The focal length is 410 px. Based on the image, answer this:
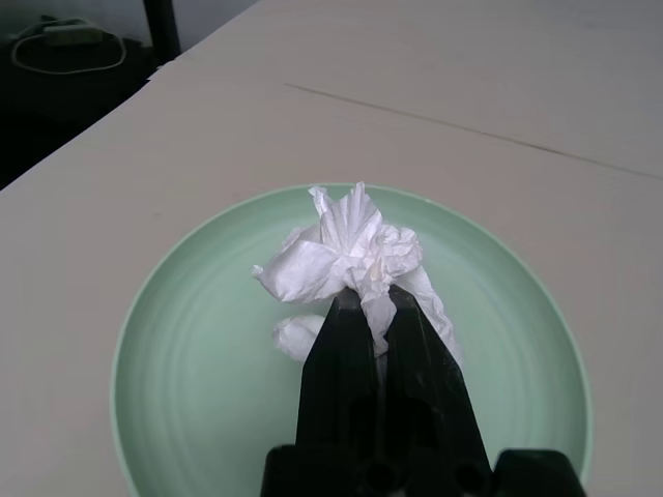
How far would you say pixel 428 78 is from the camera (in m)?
0.414

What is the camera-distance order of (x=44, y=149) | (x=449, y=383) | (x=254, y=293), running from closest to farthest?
1. (x=449, y=383)
2. (x=254, y=293)
3. (x=44, y=149)

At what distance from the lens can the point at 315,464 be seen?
0.057 meters

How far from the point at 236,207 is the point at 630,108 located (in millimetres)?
409

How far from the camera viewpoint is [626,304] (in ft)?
0.779

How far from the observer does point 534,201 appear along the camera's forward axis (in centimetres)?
29.5

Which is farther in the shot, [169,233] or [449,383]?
[169,233]

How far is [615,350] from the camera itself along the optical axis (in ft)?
0.710

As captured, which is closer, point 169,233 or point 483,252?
point 483,252

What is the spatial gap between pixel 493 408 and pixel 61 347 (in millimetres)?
204

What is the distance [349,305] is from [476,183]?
0.225 meters

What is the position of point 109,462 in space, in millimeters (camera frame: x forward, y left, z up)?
(163, 91, -86)

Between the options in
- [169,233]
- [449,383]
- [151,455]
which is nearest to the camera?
[449,383]

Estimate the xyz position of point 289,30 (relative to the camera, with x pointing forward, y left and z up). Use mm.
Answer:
(473, 51, 261)

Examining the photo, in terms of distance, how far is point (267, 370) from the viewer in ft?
0.611

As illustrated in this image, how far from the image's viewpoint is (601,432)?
0.187 meters

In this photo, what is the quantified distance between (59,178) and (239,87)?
0.176m

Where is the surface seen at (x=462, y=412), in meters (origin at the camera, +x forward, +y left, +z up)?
(0.078, -0.025, -0.031)

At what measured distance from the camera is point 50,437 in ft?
0.550

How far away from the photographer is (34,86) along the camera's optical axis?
1.387m

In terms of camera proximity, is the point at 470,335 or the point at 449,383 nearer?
the point at 449,383

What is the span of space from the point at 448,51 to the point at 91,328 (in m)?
0.452

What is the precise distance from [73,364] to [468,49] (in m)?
0.492
